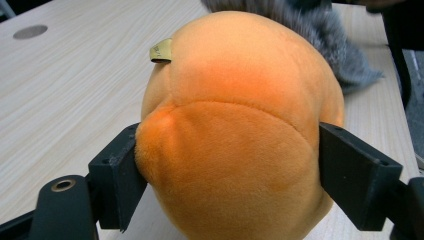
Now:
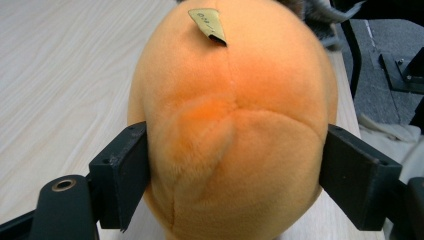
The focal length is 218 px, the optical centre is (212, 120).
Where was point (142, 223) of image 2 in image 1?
hidden
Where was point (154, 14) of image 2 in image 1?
hidden
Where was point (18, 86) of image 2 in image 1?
[80, 79]
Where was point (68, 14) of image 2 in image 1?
[127, 19]
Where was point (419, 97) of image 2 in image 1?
out of view
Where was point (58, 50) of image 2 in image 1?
[117, 50]
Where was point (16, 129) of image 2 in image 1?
[76, 117]
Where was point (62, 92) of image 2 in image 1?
[118, 89]
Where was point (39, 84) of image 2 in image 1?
[98, 79]
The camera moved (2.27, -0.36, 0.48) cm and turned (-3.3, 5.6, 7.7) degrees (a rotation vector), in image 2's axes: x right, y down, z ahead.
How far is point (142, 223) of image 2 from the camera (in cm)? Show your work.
Same point in image 1: hidden, so can't triangulate
Estimated depth ≈ 14.2 cm
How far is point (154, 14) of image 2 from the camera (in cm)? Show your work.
Same point in image 1: hidden, so can't triangulate
Estimated depth ≈ 31.6 cm
